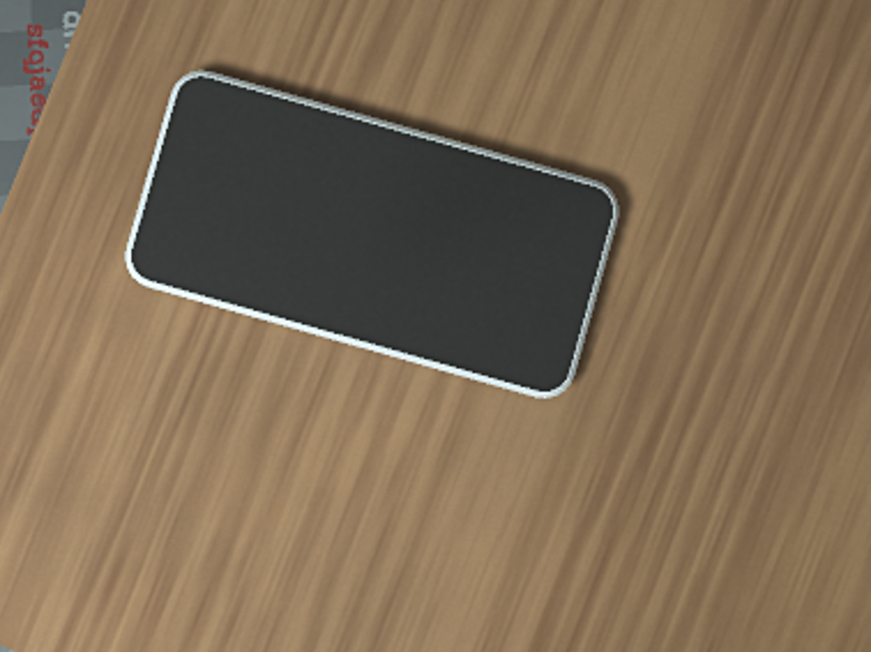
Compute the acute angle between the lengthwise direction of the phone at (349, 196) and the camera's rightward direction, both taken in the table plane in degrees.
16 degrees

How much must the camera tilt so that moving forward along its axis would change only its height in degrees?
4 degrees

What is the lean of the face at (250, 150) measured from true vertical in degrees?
90 degrees

